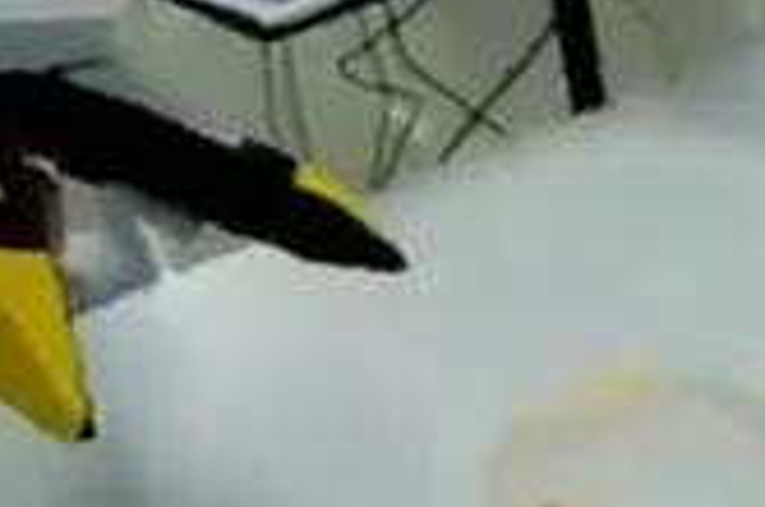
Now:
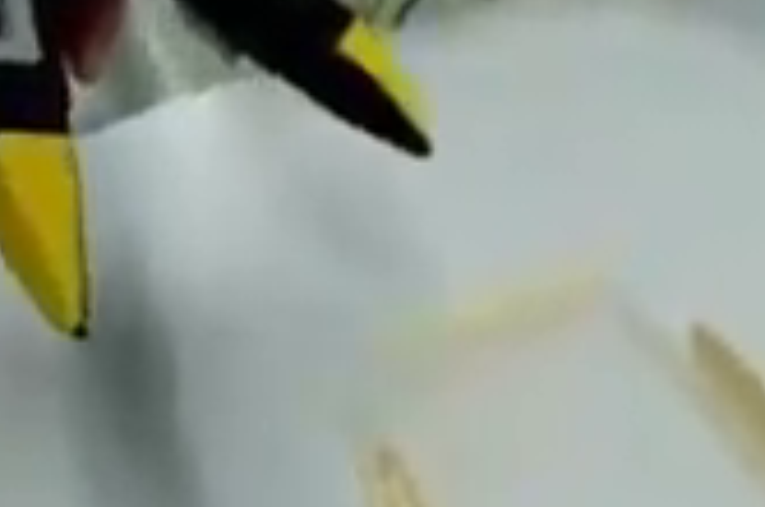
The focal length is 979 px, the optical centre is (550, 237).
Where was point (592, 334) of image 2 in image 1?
[689, 406]
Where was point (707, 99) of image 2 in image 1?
[745, 203]
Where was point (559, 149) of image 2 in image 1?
[623, 258]
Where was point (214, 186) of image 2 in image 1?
[305, 315]
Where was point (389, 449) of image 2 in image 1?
out of view
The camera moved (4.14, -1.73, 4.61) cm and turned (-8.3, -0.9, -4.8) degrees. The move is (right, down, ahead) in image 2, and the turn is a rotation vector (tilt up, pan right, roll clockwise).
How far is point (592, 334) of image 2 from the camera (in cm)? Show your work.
Same point in image 1: (689, 406)
Lens distortion: small
Without the rotation = (689, 406) rotated by (8.3, 0.9, 4.8) degrees = (694, 274)
Shift in x = 694 - 592 = 102 px
Pixels from centre = 694 - 550 = 144 px
Depth = (focal length · move right - pixels from centre · move ahead) / shift = (979 · 4.14 - 144 · 4.61) / 102 = (4053.06 - 663.84) / 102 = 3389.22 / 102 = 33.2 cm
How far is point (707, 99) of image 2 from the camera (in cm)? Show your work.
Same point in image 1: (745, 203)
Lens distortion: small
Without the rotation = (745, 203) rotated by (8.3, 0.9, 4.8) degrees = (772, 77)
Shift in x = 772 - 707 = 65 px
Pixels from centre = 772 - 550 = 222 px
Depth = (focal length · move right - pixels from centre · move ahead) / shift = (979 · 4.14 - 222 · 4.61) / 65 = (4053.06 - 1023.42) / 65 = 3029.64 / 65 = 46.6 cm
